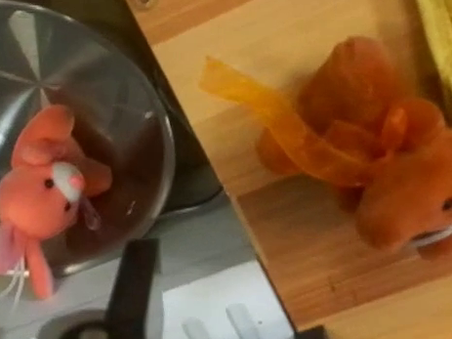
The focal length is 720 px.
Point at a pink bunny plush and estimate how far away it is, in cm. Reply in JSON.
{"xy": [52, 180], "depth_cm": 31.5}
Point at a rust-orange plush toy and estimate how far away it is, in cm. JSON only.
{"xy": [364, 136], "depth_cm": 20.0}
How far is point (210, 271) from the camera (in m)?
0.271
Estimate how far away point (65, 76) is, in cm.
31.6
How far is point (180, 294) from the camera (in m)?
0.274
